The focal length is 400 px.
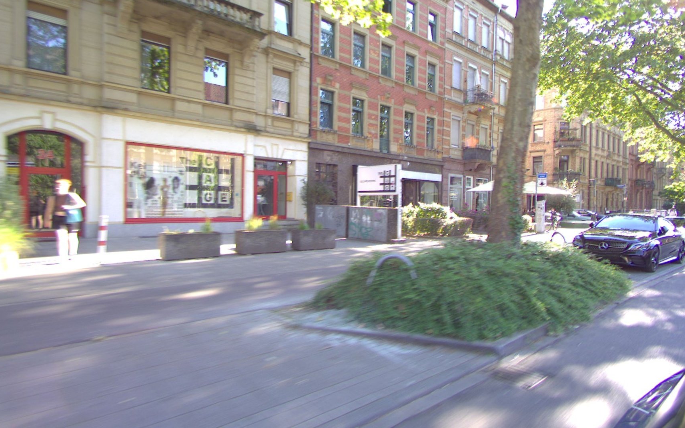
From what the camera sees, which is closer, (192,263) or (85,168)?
(192,263)

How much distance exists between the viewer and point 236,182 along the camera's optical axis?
17455mm

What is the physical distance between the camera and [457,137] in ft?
93.1

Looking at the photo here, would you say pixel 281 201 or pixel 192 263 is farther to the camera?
pixel 281 201

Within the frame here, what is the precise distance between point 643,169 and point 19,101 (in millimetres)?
76263

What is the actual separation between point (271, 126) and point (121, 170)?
260 inches

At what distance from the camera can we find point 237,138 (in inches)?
652

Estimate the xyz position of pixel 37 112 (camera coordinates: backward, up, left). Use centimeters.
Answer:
(-1212, 310, 964)

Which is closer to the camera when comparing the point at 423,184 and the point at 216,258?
the point at 216,258

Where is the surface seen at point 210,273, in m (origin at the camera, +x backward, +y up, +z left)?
(-7.58, -1.10, 2.56)

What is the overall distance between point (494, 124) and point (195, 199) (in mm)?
24173

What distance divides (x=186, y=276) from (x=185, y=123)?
9.59 metres

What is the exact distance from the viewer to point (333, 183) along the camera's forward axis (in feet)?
68.8

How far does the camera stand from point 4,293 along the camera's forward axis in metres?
5.55

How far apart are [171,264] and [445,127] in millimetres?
22575

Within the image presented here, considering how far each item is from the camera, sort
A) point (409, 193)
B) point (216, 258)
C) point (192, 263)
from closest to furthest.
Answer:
1. point (192, 263)
2. point (216, 258)
3. point (409, 193)

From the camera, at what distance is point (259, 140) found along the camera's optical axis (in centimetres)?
1752

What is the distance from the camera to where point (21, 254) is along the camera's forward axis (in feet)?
29.8

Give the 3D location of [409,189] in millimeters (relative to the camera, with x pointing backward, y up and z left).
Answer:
(-25408, 1509, -4257)

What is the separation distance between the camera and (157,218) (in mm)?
14502

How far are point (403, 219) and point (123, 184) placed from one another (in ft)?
37.0

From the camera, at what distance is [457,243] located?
6753mm

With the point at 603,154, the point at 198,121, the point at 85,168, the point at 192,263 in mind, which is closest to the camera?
the point at 192,263
